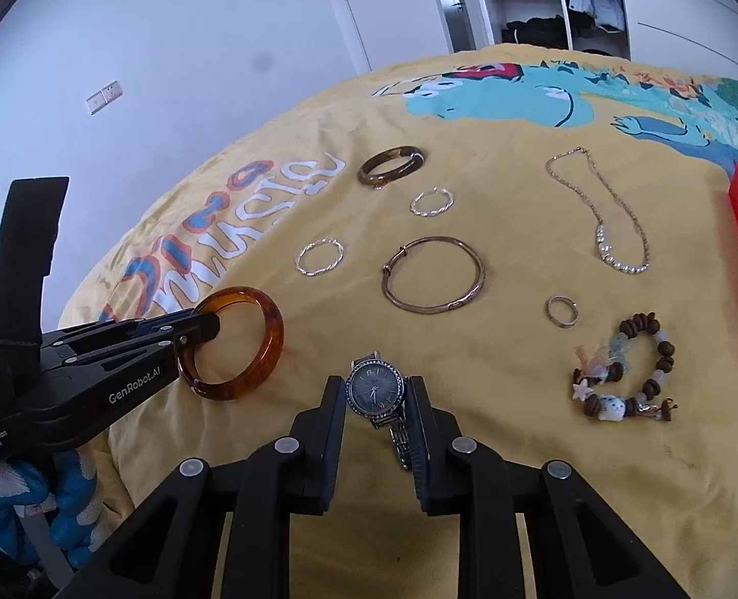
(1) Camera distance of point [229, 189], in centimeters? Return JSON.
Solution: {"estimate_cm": 42.8}
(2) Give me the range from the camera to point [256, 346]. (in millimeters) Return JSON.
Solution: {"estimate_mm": 197}
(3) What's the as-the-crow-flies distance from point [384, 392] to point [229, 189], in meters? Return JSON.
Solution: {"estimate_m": 0.435}
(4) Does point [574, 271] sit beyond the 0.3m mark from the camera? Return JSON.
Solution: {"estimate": false}
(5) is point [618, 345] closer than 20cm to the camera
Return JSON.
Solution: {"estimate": true}
